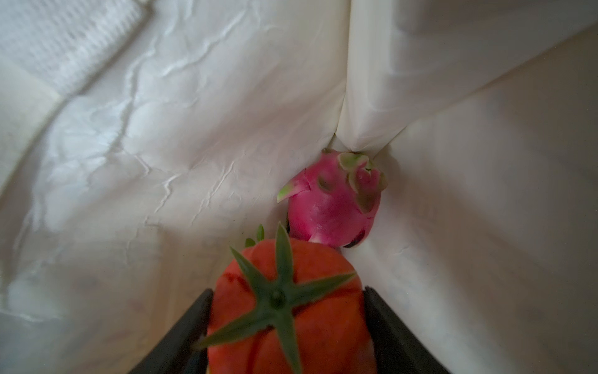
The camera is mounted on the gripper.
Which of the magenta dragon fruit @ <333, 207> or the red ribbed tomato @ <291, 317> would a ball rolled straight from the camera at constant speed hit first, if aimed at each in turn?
the red ribbed tomato
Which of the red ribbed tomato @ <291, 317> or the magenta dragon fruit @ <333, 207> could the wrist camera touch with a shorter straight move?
the red ribbed tomato
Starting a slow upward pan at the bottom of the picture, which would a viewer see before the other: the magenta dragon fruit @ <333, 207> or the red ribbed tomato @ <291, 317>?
the red ribbed tomato
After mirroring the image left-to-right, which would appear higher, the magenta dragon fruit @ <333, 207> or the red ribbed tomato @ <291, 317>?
the magenta dragon fruit
